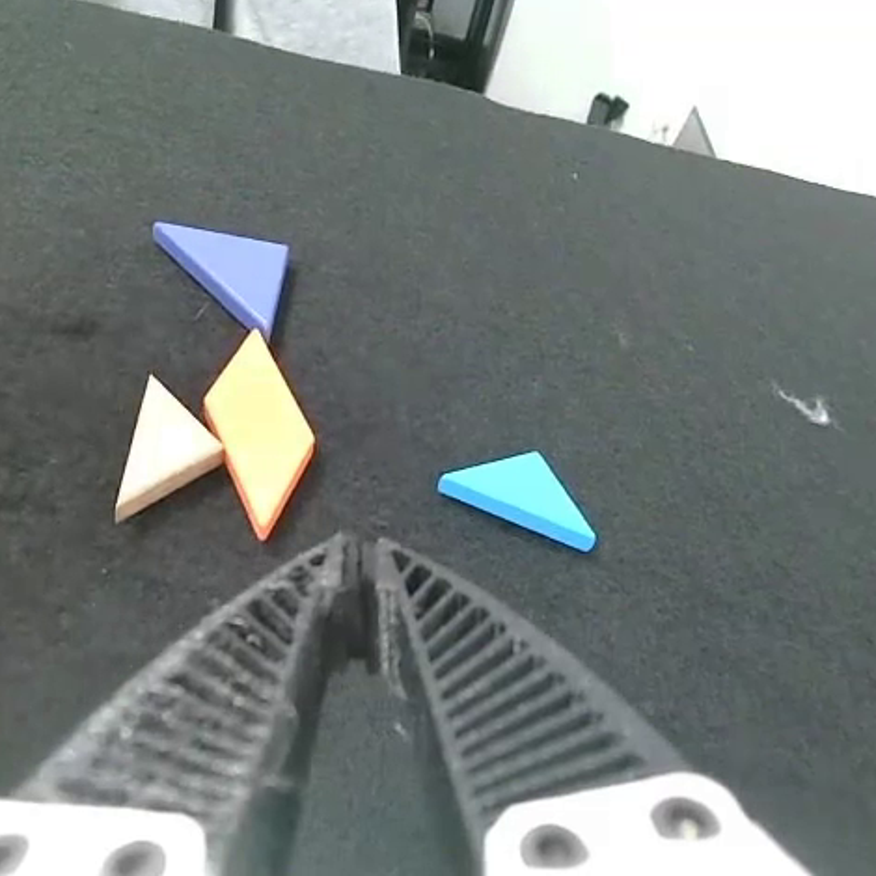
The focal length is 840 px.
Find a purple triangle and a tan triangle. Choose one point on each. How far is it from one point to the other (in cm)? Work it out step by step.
Purple triangle: pixel (230, 265), depth ≈ 29.5 cm
Tan triangle: pixel (166, 451), depth ≈ 23.5 cm
Gap across the image ≈ 6.3 cm
Depth gap = 29.5 − 23.5 = 6.0 cm
Distance = √(gap across the image² + depth gap²) = √(6.3² + 6.0²) = 8.7 cm
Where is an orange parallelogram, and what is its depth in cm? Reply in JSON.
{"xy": [261, 433], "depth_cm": 24.8}
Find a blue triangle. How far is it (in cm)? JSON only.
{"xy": [519, 500], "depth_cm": 24.9}
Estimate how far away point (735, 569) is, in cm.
26.4
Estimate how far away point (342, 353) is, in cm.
28.8
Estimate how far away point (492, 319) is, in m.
0.320
